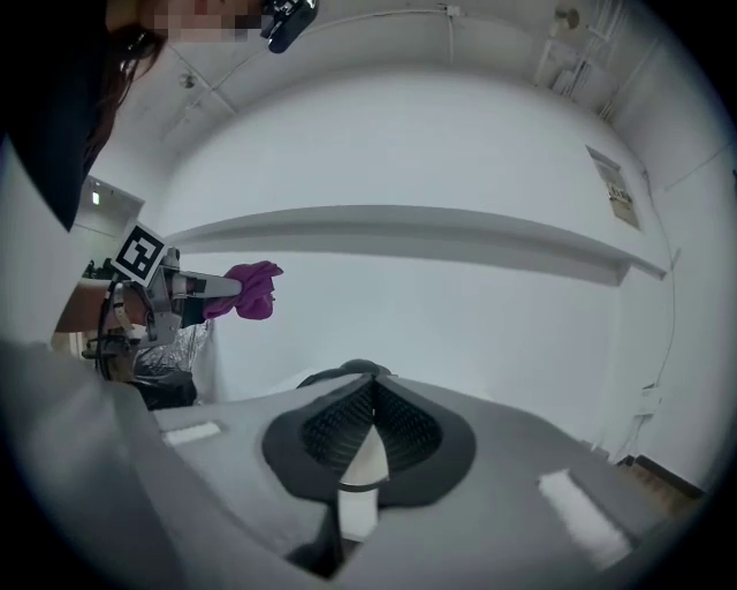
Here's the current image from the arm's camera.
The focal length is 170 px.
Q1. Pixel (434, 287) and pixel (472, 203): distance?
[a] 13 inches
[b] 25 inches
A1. a

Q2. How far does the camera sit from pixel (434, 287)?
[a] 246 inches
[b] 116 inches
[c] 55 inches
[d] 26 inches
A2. d

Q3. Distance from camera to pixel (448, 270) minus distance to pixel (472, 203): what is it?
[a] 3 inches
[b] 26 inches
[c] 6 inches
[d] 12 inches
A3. c

